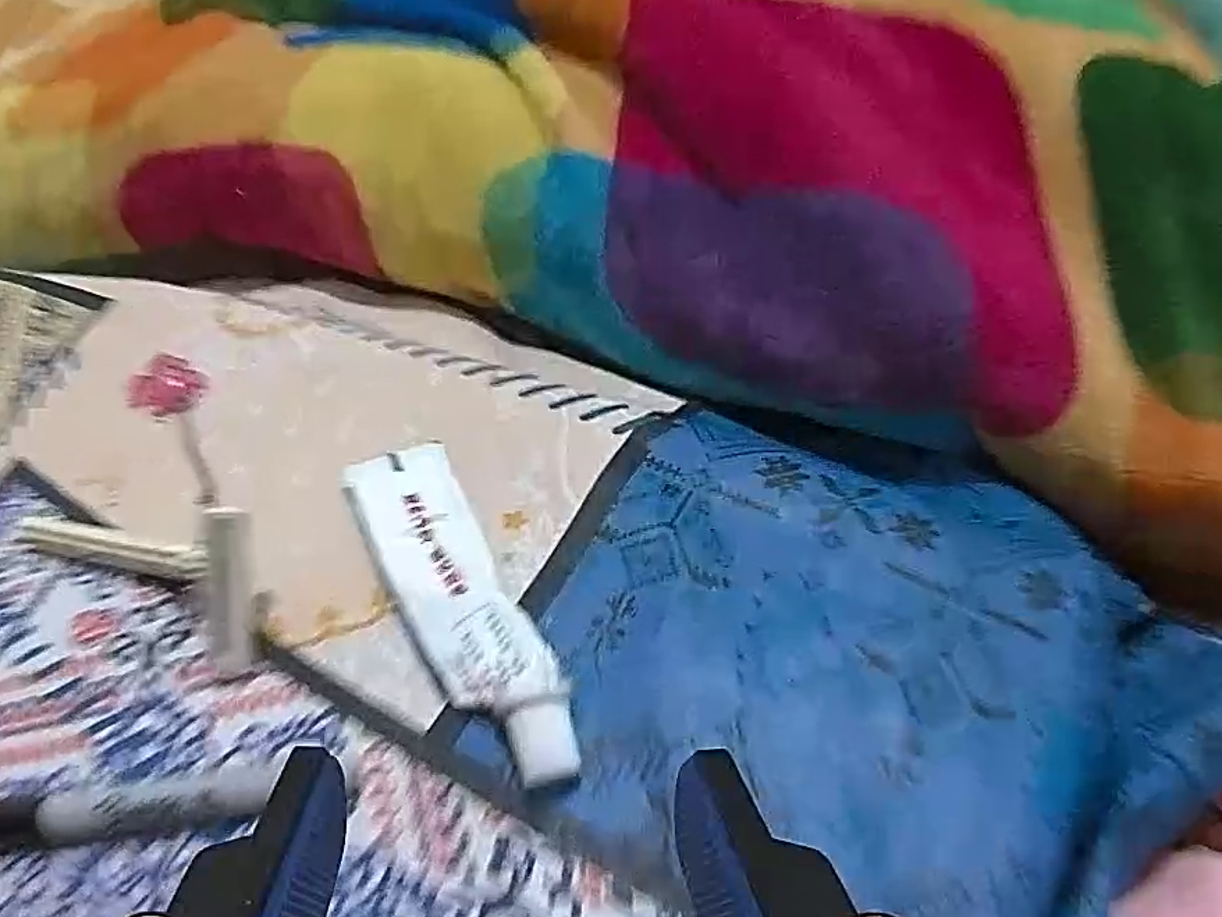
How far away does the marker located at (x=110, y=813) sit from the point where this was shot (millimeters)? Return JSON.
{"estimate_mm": 193}
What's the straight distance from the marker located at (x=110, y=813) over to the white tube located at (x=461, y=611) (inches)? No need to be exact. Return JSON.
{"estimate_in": 4}
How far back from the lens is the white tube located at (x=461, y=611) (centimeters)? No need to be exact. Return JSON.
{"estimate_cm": 20}
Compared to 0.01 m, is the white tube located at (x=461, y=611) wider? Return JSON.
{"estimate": true}
